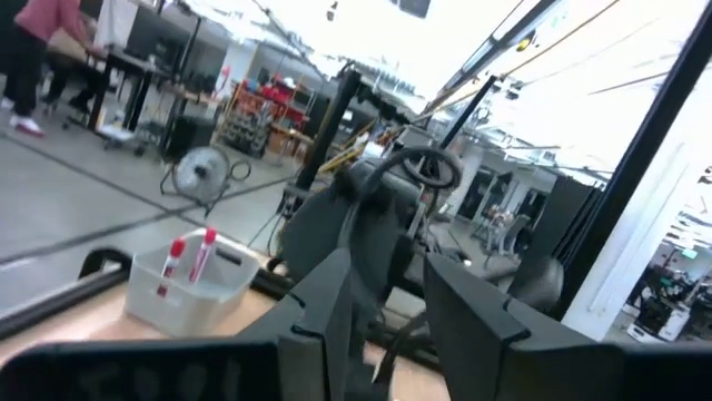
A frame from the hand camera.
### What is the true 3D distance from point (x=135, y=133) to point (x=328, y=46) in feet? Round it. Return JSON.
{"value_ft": 9}

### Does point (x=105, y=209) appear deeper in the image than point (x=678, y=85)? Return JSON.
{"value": true}

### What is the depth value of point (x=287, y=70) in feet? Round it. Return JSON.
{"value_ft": 16}

